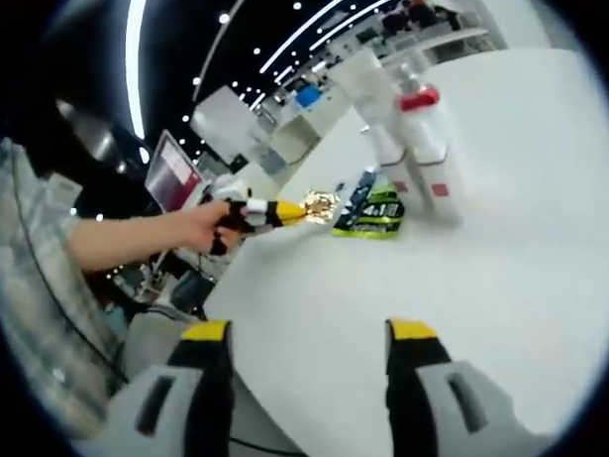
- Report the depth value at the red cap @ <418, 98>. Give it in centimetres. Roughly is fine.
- Approximately 12 cm.
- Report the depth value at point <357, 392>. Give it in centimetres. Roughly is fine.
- Approximately 13 cm.
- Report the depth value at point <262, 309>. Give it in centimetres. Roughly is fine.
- Approximately 31 cm.
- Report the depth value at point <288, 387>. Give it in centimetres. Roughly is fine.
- Approximately 18 cm.
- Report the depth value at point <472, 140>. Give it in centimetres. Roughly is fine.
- Approximately 21 cm.
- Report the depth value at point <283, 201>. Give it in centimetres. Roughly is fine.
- Approximately 34 cm.
